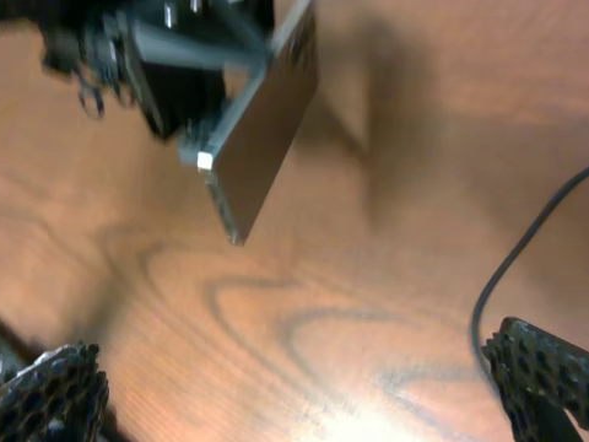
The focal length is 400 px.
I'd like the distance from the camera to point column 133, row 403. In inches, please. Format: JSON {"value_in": 15.6}
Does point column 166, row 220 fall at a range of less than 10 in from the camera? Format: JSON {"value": false}
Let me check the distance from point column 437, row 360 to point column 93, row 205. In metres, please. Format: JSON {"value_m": 0.472}
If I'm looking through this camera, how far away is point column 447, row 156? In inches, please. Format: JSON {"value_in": 13.2}
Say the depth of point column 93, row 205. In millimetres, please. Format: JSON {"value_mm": 540}
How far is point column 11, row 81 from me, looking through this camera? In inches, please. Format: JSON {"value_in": 30.9}
